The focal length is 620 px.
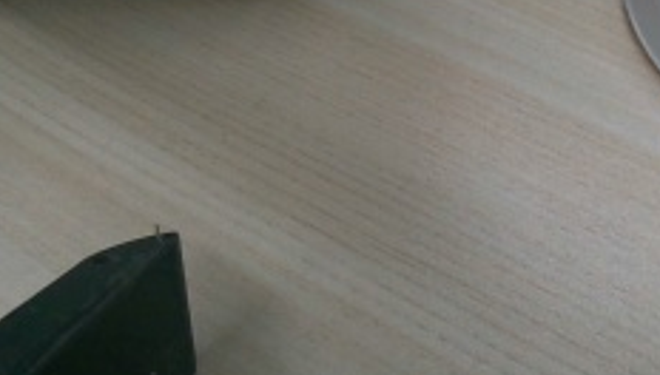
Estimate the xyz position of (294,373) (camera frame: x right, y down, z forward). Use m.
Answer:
(-0.005, 0.029, 0.096)

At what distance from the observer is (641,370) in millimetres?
87

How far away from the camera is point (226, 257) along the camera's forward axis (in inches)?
4.25

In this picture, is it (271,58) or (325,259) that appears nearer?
(325,259)

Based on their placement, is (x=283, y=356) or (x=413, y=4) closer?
(x=283, y=356)

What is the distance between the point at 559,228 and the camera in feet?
0.33

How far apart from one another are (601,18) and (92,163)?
104 millimetres

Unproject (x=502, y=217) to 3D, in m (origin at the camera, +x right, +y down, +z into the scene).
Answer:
(0.030, 0.005, 0.104)

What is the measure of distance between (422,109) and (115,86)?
0.06 meters

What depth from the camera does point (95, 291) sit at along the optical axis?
0.226 ft

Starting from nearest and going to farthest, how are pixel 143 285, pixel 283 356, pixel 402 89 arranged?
pixel 143 285 < pixel 283 356 < pixel 402 89

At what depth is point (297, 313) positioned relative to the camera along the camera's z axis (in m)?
0.10

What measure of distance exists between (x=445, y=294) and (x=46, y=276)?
66 millimetres

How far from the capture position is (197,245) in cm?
11.0

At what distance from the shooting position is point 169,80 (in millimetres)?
129

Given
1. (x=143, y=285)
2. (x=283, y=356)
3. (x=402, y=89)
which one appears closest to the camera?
(x=143, y=285)

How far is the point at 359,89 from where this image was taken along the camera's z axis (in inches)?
4.79

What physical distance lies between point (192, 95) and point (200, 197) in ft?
0.08

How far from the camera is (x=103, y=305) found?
2.63 inches

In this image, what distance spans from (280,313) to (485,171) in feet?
0.14

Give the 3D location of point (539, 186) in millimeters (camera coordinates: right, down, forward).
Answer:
(37, 0, 106)

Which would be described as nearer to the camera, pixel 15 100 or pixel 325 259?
pixel 325 259
